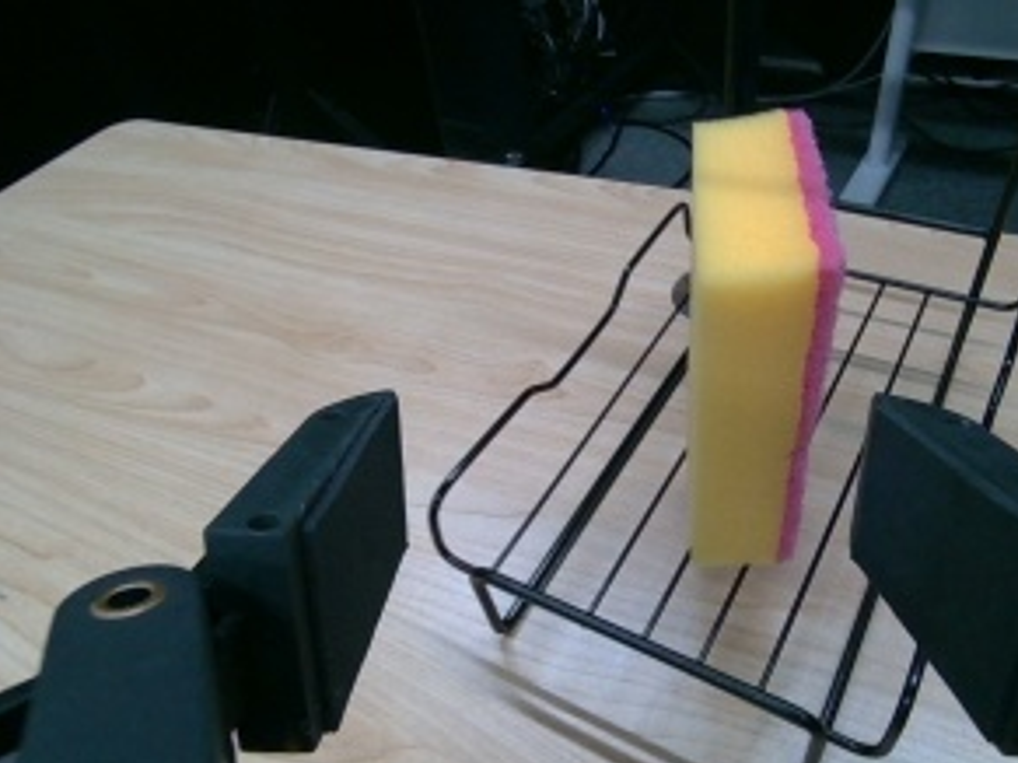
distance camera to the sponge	15.8 cm.
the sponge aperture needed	3.0 cm.
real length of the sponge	12.4 cm.
